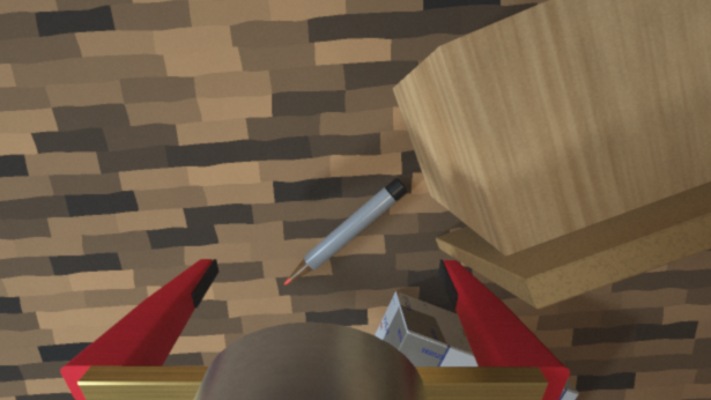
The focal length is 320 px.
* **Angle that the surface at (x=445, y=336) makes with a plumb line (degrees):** 0 deg
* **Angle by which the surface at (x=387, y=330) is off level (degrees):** 90 deg
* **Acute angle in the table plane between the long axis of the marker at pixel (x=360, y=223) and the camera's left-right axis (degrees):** 41 deg
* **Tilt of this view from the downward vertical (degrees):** 13 deg
